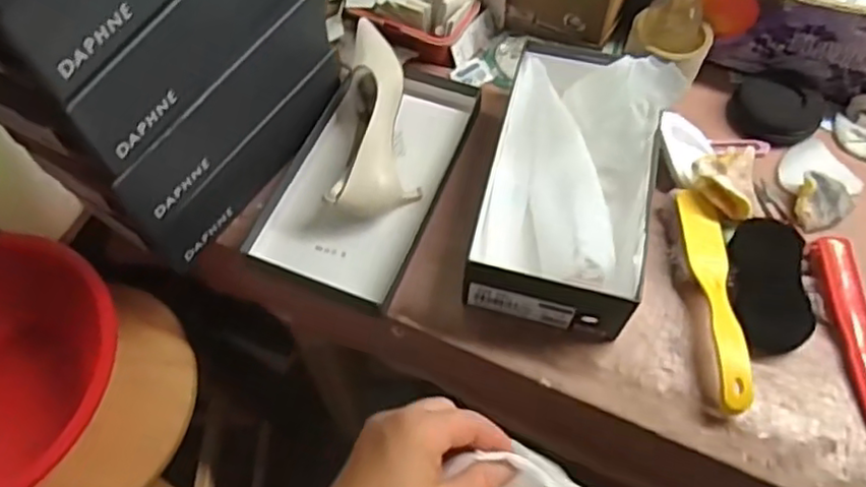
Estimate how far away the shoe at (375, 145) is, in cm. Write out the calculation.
Opposite edges: (379, 30), (344, 213)
Physical size across the line of sight ≈ 21.4 cm
Size in pixels = √((379 - 344)² + (213 - 30)²) = 186 px
Focal length ≈ 660 px
Depth = focal length · physical size / size in pixels = 660 · 21.4 / 186 = 75.9 cm
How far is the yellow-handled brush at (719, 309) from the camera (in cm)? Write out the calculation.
Opposite edges: (692, 189), (740, 414)
Physical size across the line of sight ≈ 22.5 cm
Size in pixels = √((740 - 692)² + (414 - 189)²) = 230 px
Depth = focal length · physical size / size in pixels = 660 · 22.5 / 230 = 64.6 cm
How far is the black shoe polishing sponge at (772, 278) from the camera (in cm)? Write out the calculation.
Opposite edges: (759, 217), (779, 355)
Physical size across the line of sight ≈ 13.7 cm
Size in pixels = √((779 - 759)² + (355 - 217)²) = 139 px
Depth = focal length · physical size / size in pixels = 660 · 13.7 / 139 = 65.1 cm
